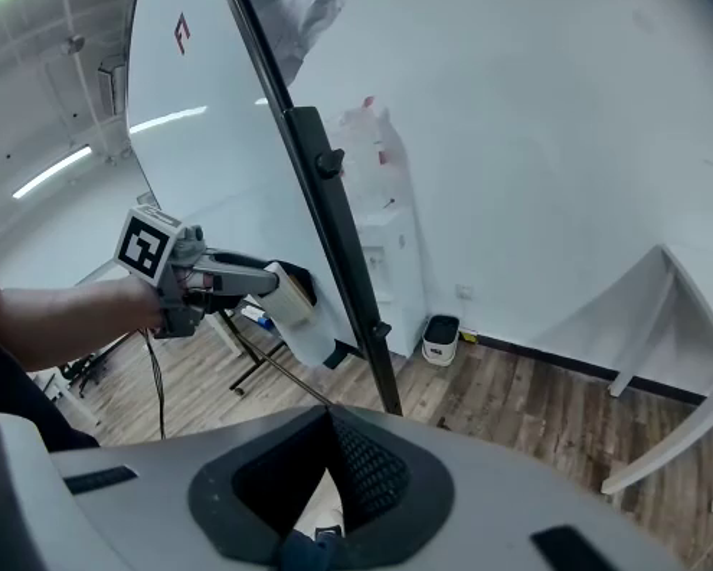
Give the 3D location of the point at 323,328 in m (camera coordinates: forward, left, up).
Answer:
(0.335, 0.052, -0.067)

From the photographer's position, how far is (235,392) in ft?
4.529

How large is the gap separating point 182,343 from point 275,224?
295.7 cm

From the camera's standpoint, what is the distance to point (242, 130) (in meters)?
0.219

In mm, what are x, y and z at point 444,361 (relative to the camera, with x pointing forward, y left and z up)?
(1187, -514, -427)

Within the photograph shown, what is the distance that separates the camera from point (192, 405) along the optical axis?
1.325 metres

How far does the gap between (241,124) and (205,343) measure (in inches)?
101.16

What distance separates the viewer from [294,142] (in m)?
0.173

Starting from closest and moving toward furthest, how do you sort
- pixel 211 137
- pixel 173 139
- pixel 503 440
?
pixel 211 137
pixel 173 139
pixel 503 440

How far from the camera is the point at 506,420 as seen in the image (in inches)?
33.34

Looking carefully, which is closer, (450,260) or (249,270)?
(249,270)

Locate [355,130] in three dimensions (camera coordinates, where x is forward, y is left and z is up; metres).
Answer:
(0.851, -0.010, 0.674)

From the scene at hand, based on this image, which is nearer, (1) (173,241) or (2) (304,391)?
(1) (173,241)

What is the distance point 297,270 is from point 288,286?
0.103ft

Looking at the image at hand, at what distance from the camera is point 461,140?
0.793 meters

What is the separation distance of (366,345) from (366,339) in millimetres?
12

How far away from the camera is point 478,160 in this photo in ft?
2.625

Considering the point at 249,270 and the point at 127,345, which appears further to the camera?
the point at 127,345

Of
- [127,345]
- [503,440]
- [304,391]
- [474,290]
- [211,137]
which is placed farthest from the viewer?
[127,345]

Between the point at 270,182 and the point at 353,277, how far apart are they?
158 mm

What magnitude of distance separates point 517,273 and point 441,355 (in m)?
0.584

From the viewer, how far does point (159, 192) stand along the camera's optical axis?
0.715 metres

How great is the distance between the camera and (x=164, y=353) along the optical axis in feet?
6.862
